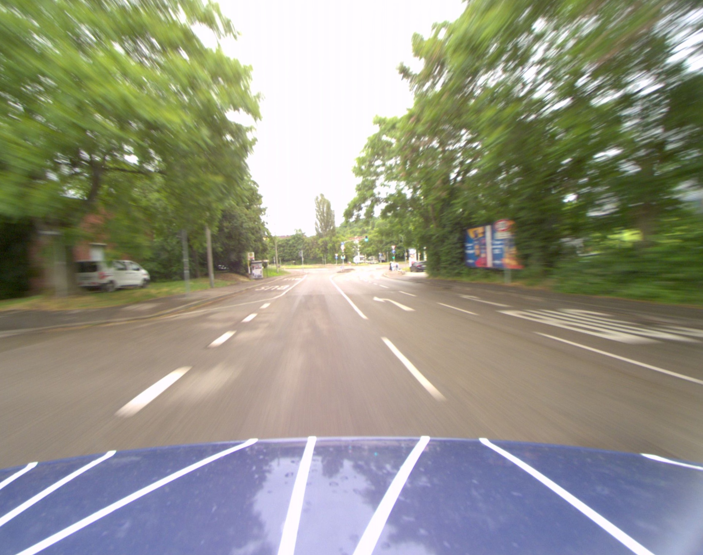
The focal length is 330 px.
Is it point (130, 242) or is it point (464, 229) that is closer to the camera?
point (130, 242)

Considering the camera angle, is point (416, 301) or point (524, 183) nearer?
point (524, 183)

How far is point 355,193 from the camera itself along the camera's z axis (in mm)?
29892

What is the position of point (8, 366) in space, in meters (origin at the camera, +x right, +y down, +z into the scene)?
(-6.19, 1.61, 5.36)

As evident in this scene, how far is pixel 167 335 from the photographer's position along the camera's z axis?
792 centimetres

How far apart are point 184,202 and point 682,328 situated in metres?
16.6

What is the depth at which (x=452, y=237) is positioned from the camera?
25033mm

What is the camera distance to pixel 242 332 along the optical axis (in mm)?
8253

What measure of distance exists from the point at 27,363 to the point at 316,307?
28.3ft

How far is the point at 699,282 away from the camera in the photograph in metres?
9.06

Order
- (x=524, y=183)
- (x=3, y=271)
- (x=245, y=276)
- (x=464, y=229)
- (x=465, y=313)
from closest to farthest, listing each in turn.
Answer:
1. (x=465, y=313)
2. (x=524, y=183)
3. (x=3, y=271)
4. (x=464, y=229)
5. (x=245, y=276)

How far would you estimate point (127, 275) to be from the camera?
1839 centimetres

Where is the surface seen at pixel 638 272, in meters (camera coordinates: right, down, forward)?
(8.25, -0.15, 10.86)

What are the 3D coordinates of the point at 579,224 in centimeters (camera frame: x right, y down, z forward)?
(955, -228, 1552)

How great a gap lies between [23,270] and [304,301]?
1427 centimetres

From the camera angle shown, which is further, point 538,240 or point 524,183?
point 538,240

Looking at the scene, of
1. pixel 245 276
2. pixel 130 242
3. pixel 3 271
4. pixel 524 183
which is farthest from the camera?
pixel 245 276

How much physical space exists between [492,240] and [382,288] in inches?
276

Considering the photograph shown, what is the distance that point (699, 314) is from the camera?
8624 millimetres

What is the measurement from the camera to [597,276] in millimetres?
11864

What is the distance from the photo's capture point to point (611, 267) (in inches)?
443

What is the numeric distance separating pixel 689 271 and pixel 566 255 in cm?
700

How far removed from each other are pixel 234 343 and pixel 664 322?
9.65m
